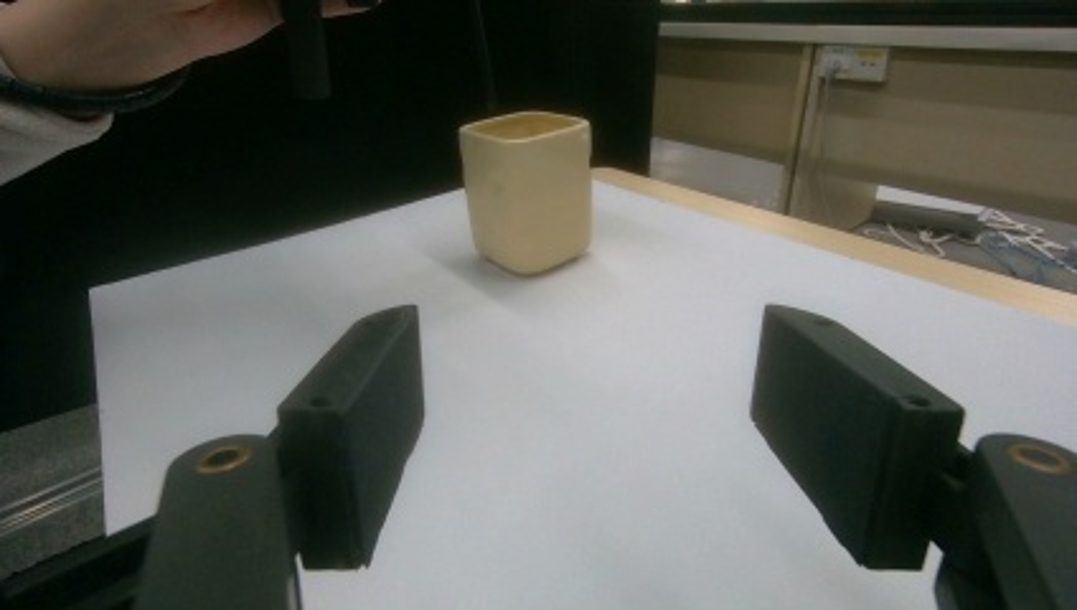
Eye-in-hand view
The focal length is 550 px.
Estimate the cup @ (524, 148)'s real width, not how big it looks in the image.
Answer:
9.6 cm
